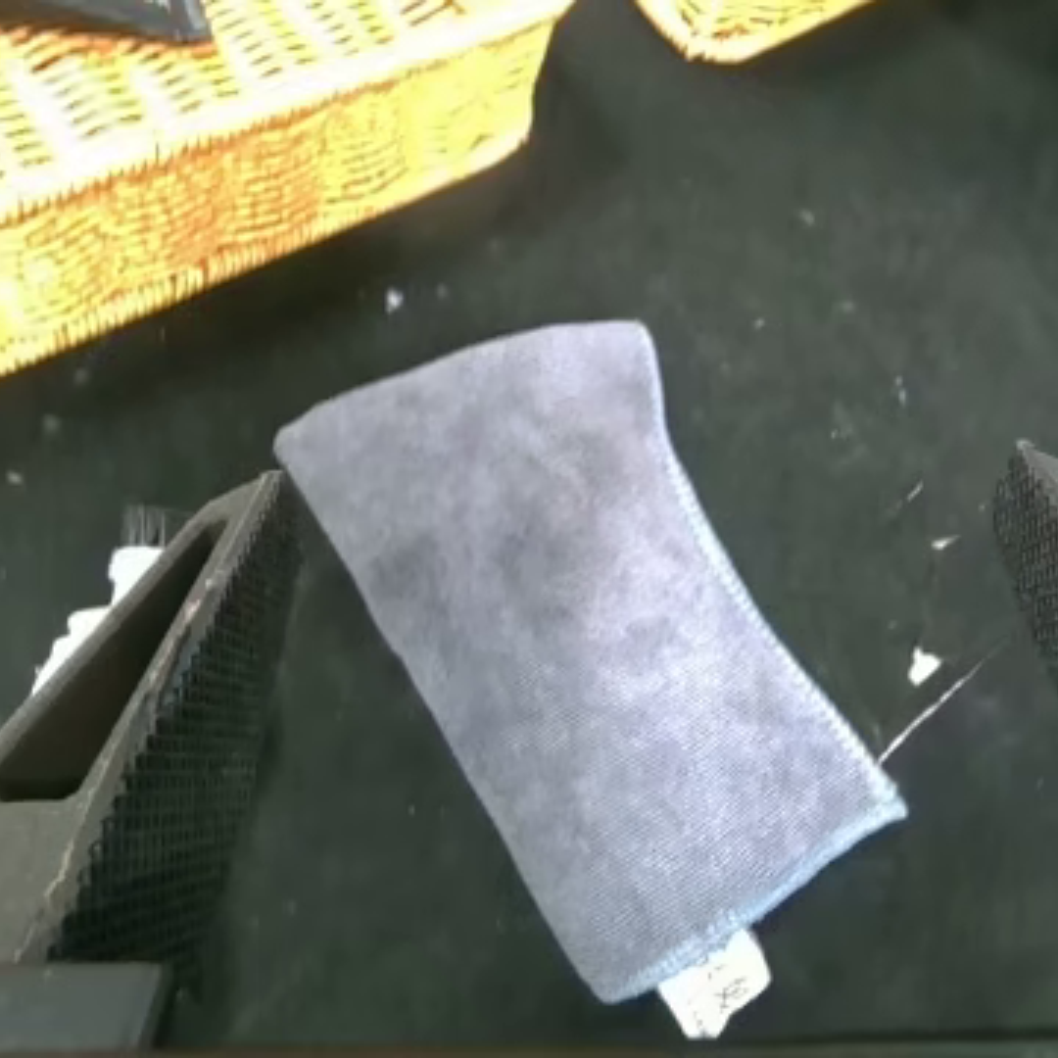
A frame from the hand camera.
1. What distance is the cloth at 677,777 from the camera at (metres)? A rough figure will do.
0.24
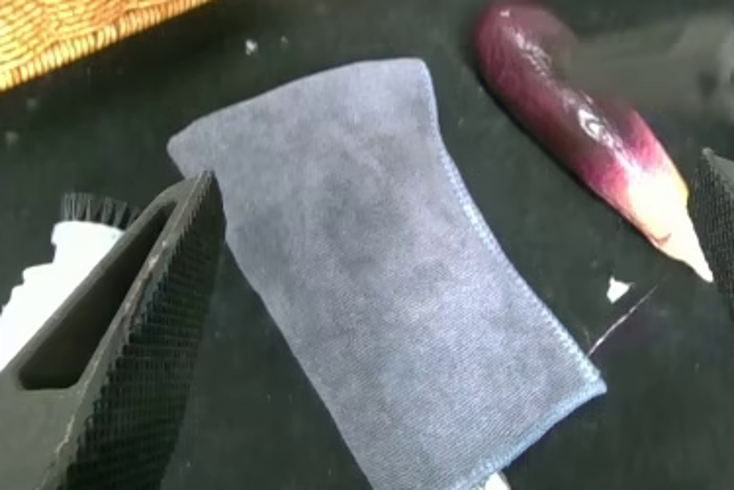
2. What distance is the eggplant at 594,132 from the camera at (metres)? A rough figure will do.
0.29
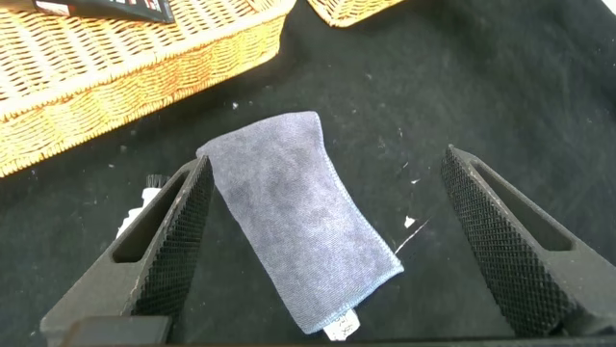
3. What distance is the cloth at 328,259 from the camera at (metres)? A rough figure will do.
0.24
